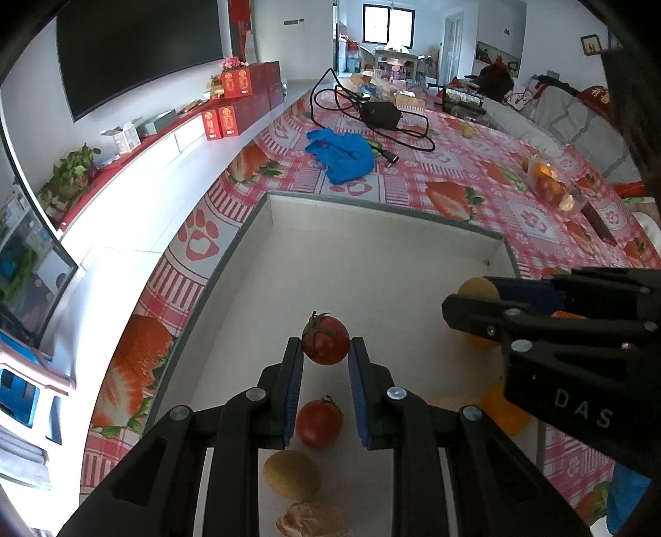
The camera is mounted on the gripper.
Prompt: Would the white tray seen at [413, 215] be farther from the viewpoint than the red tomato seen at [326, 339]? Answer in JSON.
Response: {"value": true}

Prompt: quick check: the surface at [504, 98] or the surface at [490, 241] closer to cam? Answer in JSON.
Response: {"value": "surface at [490, 241]"}

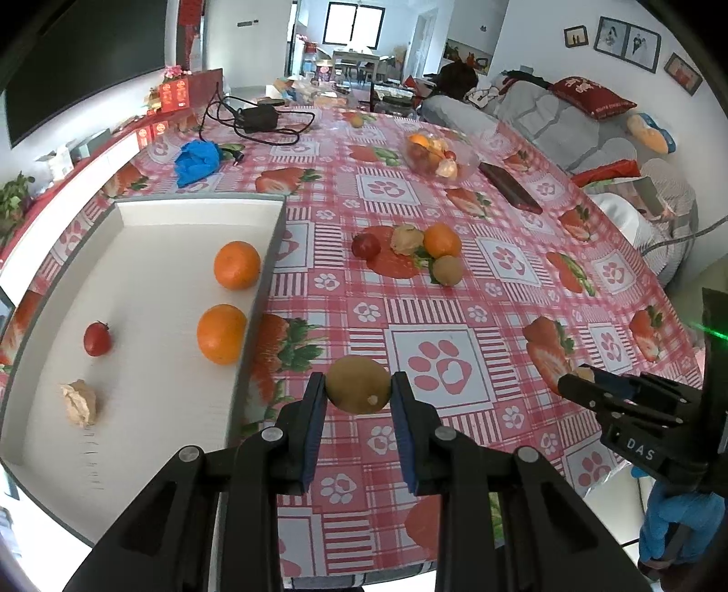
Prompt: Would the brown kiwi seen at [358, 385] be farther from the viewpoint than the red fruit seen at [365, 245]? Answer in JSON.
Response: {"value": false}

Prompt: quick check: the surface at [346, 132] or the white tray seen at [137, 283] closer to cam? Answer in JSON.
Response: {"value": "white tray seen at [137, 283]"}

